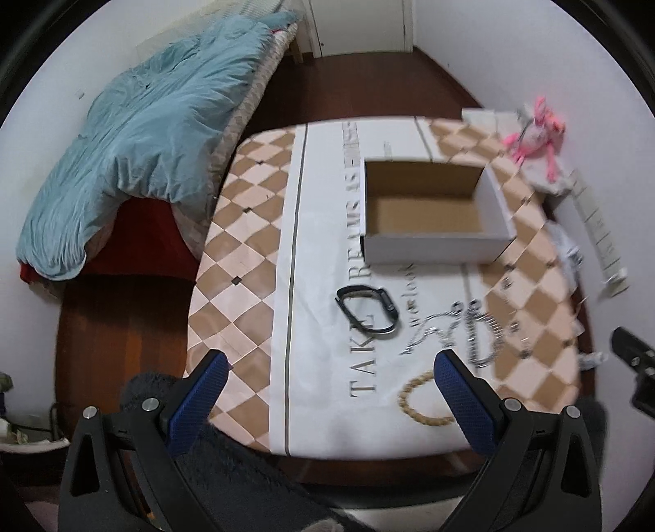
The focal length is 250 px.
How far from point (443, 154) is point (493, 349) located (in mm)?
334

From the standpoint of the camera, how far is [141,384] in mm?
246

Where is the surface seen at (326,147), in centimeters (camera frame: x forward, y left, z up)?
(41.6, 0.6, 24.1)

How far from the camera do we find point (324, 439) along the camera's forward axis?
0.798 ft

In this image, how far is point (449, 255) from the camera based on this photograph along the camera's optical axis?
27.7 centimetres

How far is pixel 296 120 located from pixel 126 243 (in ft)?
3.659

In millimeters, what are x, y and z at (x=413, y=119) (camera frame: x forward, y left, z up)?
(423, -173, 330)

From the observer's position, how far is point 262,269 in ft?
1.104

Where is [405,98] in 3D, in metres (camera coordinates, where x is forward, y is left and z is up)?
(1.176, -0.460, 1.085)

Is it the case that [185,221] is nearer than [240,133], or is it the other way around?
[185,221]

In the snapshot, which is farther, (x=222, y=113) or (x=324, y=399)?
(x=222, y=113)

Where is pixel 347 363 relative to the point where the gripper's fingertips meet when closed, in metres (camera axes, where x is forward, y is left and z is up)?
(0.144, -0.021, -0.062)

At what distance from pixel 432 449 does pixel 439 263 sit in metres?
0.232

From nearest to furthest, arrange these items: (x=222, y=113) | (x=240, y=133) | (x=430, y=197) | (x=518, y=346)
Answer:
(x=518, y=346) < (x=430, y=197) < (x=222, y=113) < (x=240, y=133)

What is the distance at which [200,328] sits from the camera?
316 mm

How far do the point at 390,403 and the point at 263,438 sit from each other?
0.157 m

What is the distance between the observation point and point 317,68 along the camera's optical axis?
1.522 metres

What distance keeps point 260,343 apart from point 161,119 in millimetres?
476

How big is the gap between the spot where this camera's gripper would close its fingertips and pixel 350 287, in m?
0.172

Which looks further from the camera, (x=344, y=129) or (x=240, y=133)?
(x=240, y=133)

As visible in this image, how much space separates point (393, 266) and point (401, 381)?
14.1 cm

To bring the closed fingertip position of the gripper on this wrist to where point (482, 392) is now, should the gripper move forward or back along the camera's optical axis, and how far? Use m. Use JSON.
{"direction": "back", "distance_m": 0.060}

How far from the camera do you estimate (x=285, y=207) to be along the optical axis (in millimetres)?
373

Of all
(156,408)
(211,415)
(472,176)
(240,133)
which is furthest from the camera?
(240,133)

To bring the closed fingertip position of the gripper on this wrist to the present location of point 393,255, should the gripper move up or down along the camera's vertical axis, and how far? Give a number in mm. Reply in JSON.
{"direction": "up", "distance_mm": 63}

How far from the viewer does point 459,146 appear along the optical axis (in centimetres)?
37.9

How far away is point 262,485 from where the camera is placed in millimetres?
205
